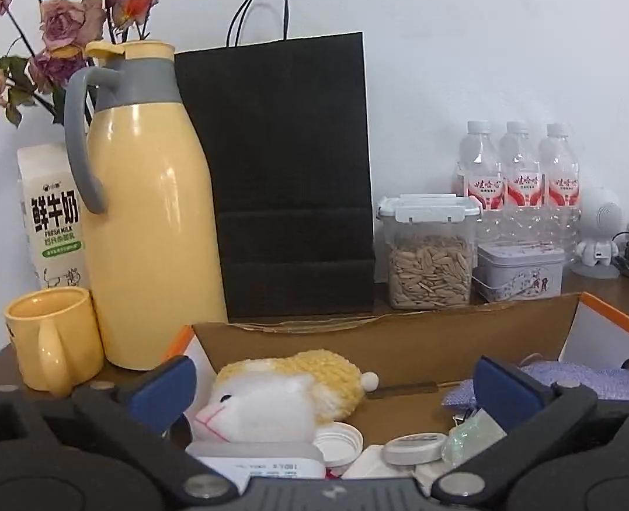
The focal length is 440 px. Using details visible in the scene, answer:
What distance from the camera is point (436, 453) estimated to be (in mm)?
223

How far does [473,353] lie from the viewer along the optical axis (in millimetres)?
330

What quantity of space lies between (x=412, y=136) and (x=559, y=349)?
0.362 m

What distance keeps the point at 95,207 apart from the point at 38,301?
0.147 metres

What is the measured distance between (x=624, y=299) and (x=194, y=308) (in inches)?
20.41

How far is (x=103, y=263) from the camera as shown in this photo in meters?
0.368

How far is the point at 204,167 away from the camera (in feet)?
1.340

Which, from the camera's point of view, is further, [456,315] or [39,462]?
[456,315]

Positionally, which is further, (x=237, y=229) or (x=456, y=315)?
(x=237, y=229)

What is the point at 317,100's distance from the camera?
467 millimetres

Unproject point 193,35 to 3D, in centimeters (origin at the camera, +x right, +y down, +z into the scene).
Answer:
(-17.7, -31.4, 55.3)

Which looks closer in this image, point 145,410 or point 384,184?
point 145,410

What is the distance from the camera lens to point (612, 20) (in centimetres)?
51.9

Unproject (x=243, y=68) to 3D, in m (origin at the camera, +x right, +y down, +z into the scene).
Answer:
(-0.085, -0.218, 0.472)

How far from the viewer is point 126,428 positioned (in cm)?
7.6

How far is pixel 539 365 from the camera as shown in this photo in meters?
0.284

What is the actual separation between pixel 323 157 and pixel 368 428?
301 mm
